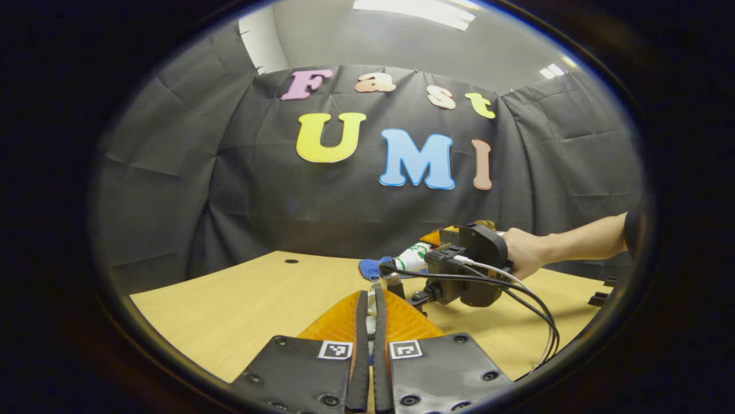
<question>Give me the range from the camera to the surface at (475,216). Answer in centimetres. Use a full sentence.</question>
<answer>The surface at (475,216) is at a depth of 86.1 centimeters.</answer>
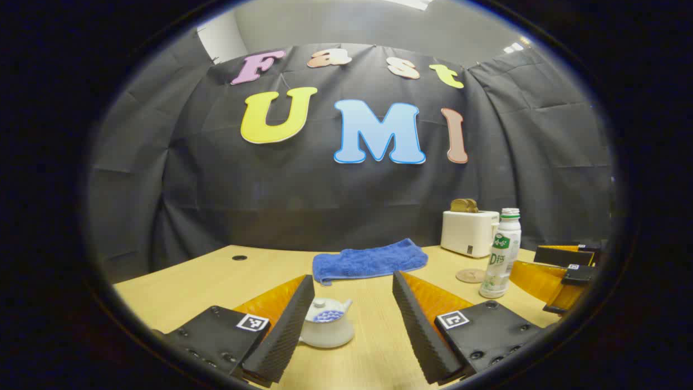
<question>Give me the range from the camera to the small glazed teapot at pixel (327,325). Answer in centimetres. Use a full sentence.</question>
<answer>The small glazed teapot at pixel (327,325) is at a depth of 16.5 centimeters.</answer>
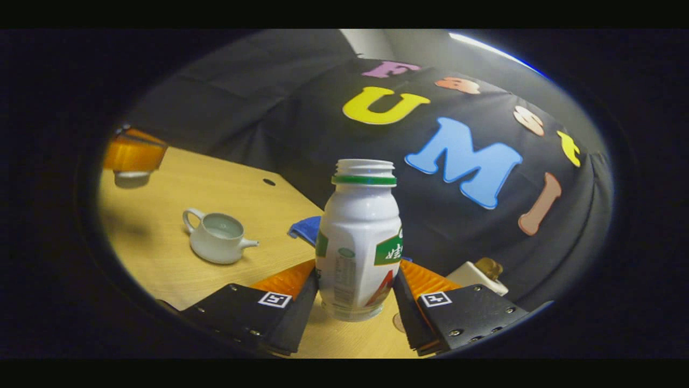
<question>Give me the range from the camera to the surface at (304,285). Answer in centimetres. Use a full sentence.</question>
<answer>The surface at (304,285) is at a depth of 9.7 centimeters.</answer>
